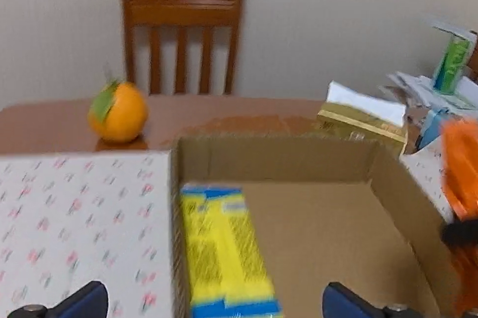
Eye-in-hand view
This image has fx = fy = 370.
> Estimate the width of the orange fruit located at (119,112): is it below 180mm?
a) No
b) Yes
b
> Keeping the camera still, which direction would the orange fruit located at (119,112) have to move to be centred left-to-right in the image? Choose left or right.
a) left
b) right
b
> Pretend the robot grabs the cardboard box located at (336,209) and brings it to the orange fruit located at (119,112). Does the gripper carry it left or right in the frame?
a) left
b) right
a
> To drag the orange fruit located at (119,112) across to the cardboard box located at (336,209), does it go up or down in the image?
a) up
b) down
b
